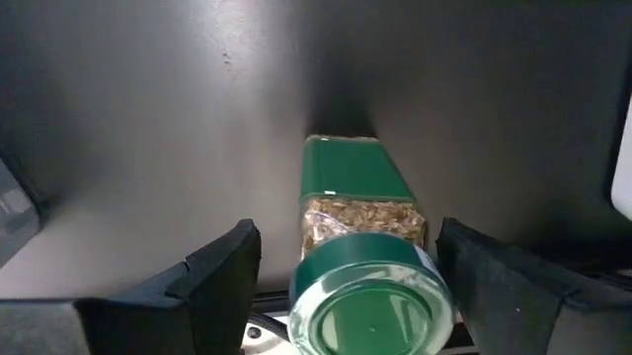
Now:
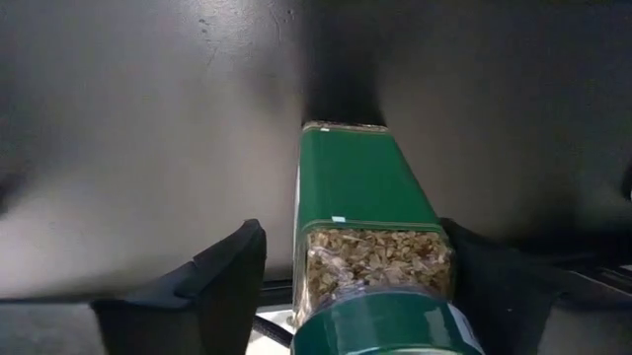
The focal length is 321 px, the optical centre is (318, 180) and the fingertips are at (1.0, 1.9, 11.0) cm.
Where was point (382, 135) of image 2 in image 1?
[373, 143]
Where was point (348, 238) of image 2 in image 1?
[337, 205]
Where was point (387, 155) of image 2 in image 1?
[376, 156]
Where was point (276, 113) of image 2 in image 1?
[285, 133]
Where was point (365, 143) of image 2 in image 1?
[358, 148]
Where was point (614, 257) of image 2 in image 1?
[613, 263]
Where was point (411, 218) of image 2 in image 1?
[390, 193]
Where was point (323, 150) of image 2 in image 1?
[321, 152]
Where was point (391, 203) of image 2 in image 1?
[375, 185]
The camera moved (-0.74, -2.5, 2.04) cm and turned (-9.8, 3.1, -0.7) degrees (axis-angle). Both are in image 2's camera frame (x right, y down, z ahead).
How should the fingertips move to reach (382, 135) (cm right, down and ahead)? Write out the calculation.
Match in image 1: (373, 143)
Lens distortion: small
Corrected for the turn = (373, 143) rotated by (9.8, -3.1, 0.7) degrees = (358, 87)
Shift in y = 87 - 135 = -48 px
Pixels from centre = 87 - 180 = -93 px
Depth = (focal length * move down - pixels from centre * move ahead) / shift = (321 * (-2.5) - (-93) * 2.04) / (-48) = (-802.5 - (-189.72)) / (-48) = -612.78 / (-48) = 12.8 cm
Right of the camera = (x - centre x) * depth / focal length = (382 - 318) * 12.8 / 321 = 2.6 cm
Down from the camera = (y - centre y) * depth / focal length = (135 - 180) * 12.8 / 321 = -1.8 cm
Offset = (right, down, depth) - fingertips = (2.6, -1.8, 12.8) - (1.0, 1.9, 11.0) = (1.6, -3.7, 1.8) cm
Between the fingers? no
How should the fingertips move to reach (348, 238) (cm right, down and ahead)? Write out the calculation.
Match in image 1: (337, 205)
Lens distortion: small
Corrected for the turn = (337, 205) rotated by (9.8, -3.1, 0.7) degrees = (320, 150)
Shift in y = 150 - 238 = -88 px
Pixels from centre = 150 - 180 = -30 px
Depth = (focal length * move down - pixels from centre * move ahead) / shift = (321 * (-2.5) - (-30) * 2.04) / (-88) = (-802.5 - (-61.2)) / (-88) = -741.3 / (-88) = 8.4 cm
Right of the camera = (x - centre x) * depth / focal length = (348 - 318) * 8.4 / 321 = 0.8 cm
Down from the camera = (y - centre y) * depth / focal length = (238 - 180) * 8.4 / 321 = 1.5 cm
Offset = (right, down, depth) - fingertips = (0.8, 1.5, 8.4) - (1.0, 1.9, 11.0) = (-0.2, -0.4, -2.6) cm
Between the fingers? maybe
